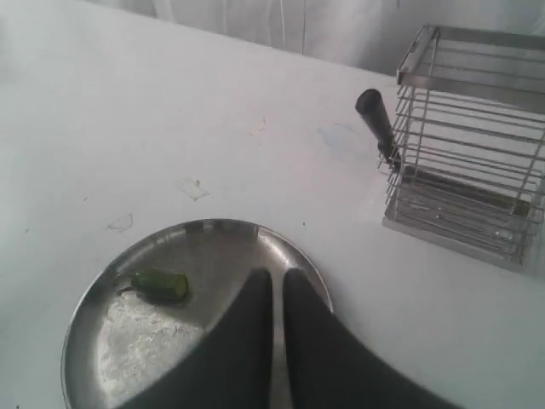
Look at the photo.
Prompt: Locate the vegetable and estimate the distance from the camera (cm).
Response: x=159, y=286, 45.0 cm

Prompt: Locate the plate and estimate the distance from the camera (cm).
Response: x=94, y=317, 43.2 cm

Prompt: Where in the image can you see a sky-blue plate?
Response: I'd need a view that shows the sky-blue plate, and this one doesn't.

